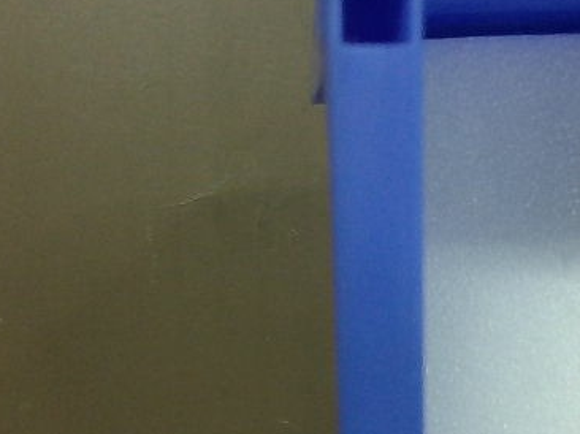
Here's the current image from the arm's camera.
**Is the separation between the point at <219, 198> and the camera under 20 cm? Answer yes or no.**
no

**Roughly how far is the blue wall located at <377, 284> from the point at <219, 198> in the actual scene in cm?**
23.7 cm

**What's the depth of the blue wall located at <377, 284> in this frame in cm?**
9.2 cm

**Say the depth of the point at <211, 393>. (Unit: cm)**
33.3 cm

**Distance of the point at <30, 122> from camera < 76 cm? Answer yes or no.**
yes

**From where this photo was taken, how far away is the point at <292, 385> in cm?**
32.8 cm

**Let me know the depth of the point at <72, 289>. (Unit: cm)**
33.7 cm

